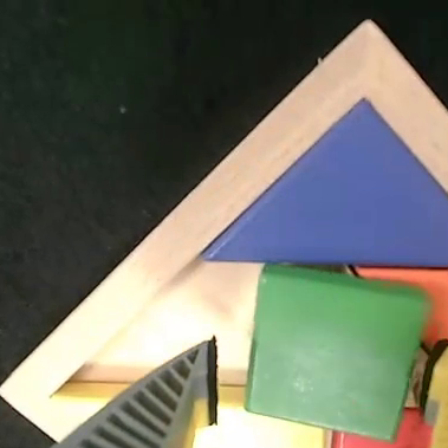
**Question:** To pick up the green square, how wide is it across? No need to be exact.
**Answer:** 41 millimeters.

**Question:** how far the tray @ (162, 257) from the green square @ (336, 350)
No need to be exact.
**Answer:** 51 millimeters.

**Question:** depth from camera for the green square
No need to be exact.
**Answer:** 135 millimeters.

